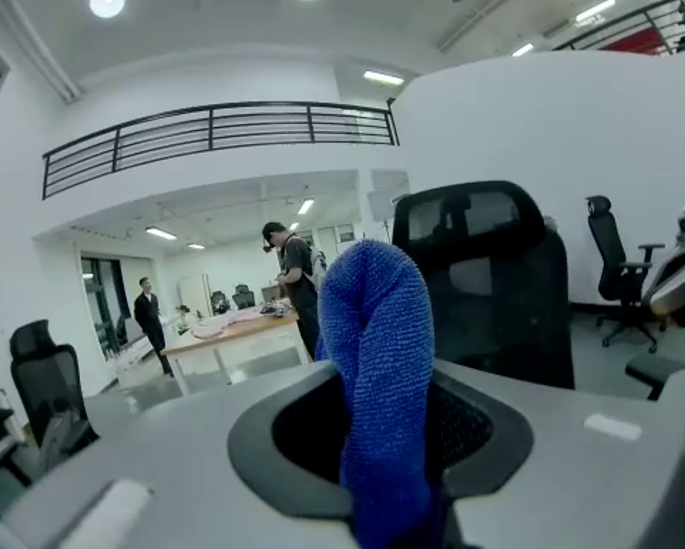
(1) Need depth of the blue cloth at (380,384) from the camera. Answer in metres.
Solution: 0.076 m
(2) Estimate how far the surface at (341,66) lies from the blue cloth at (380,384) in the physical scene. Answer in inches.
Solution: 204.5 in
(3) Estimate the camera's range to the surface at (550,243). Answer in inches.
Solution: 14.3 in
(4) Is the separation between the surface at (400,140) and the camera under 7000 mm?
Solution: Yes
